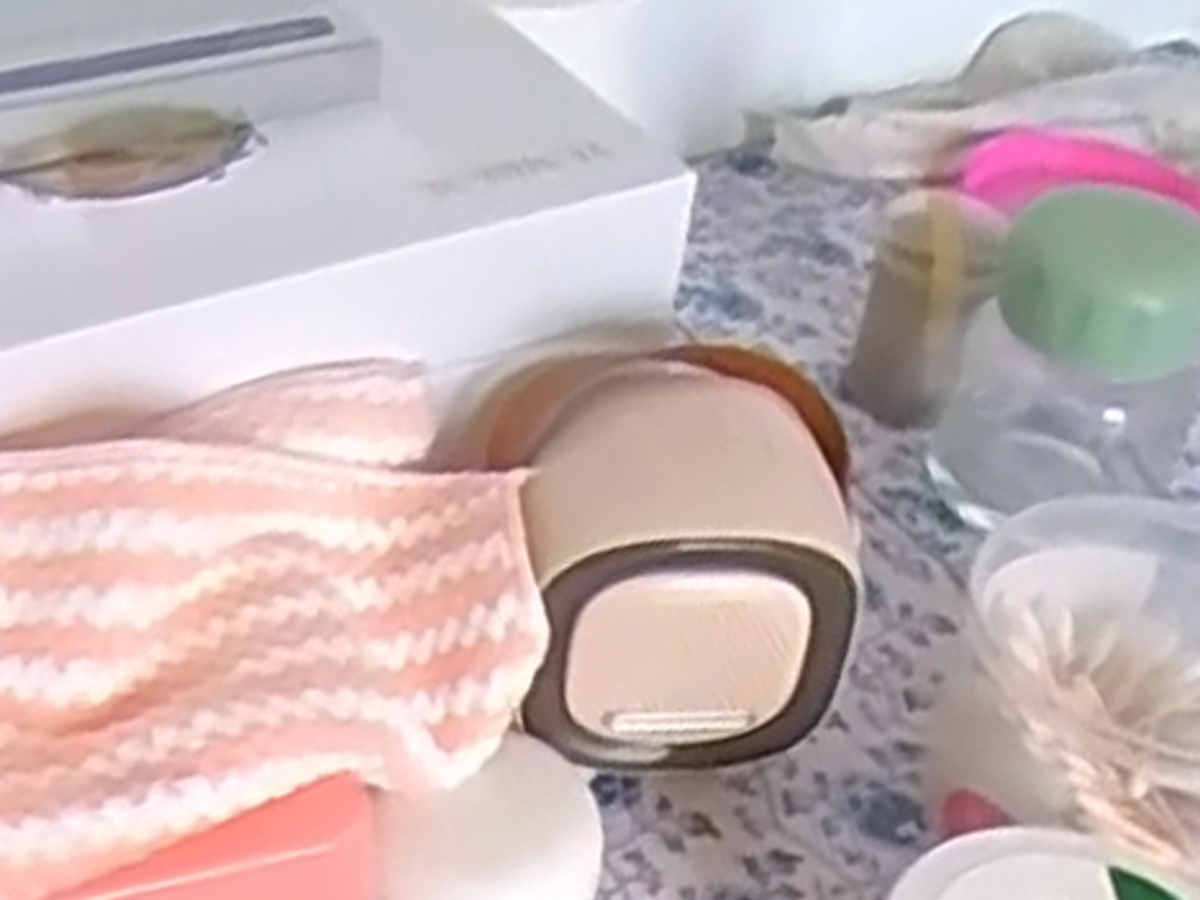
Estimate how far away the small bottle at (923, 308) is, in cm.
65.4
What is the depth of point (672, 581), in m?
0.469
